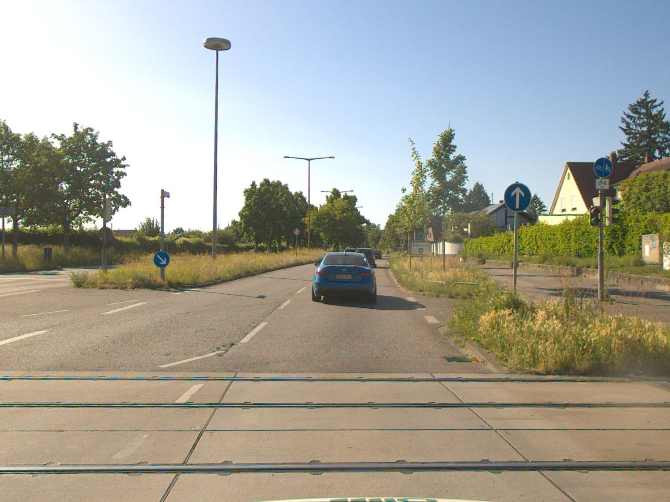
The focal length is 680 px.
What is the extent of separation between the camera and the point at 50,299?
64.2 ft

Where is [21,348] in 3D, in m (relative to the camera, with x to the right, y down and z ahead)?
(-4.88, 1.44, 10.61)

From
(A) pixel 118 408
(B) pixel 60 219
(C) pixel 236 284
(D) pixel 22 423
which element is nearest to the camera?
(D) pixel 22 423

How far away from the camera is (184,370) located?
29.0 feet

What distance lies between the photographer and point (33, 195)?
5377cm

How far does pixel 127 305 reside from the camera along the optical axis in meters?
18.1

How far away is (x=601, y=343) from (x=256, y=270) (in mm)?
30224

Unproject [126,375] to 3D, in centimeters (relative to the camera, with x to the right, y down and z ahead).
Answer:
(-267, 151, 869)

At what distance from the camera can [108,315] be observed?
1561 centimetres

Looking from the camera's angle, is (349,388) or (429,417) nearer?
(429,417)

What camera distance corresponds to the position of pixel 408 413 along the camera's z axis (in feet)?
21.9

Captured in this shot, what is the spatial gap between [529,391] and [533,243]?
3592 centimetres

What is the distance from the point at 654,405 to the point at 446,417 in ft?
7.80

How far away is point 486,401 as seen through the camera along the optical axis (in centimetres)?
725

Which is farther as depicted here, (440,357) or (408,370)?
(440,357)

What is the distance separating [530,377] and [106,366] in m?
5.62

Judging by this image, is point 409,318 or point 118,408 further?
point 409,318

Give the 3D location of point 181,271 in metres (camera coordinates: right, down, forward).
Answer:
(-6.00, 0.75, 26.53)

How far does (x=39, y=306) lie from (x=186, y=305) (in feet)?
12.2

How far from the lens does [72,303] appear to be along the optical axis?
18619mm

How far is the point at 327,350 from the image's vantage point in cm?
1076

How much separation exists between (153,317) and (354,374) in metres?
7.61

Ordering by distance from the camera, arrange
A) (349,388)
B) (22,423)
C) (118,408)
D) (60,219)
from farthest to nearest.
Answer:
(60,219), (349,388), (118,408), (22,423)
